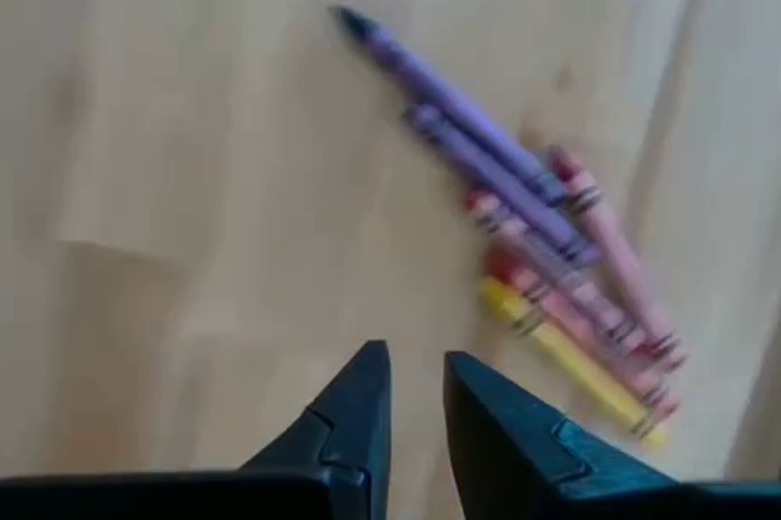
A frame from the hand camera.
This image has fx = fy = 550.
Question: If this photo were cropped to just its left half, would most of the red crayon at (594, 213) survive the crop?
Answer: No

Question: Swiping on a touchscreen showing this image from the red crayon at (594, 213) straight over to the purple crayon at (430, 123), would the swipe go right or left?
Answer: Left

